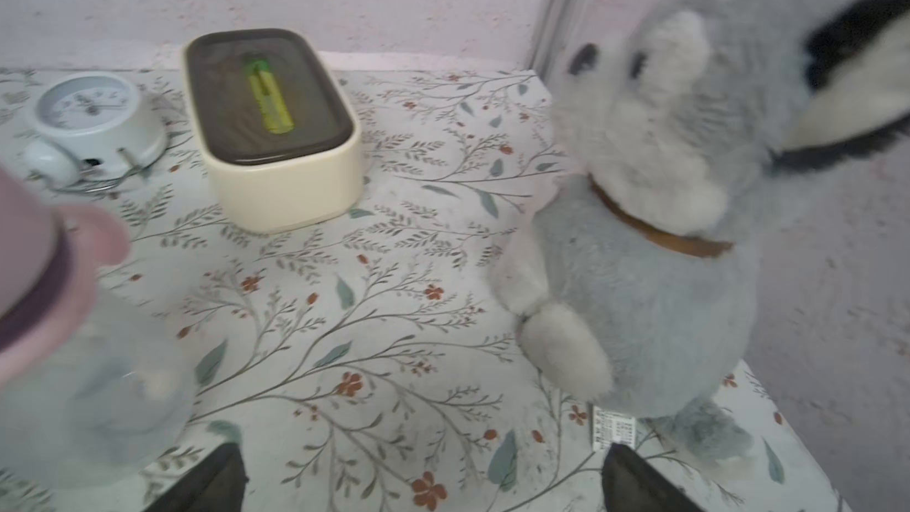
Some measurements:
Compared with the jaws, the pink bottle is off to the left.
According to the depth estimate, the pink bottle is 13.7 cm from the camera.
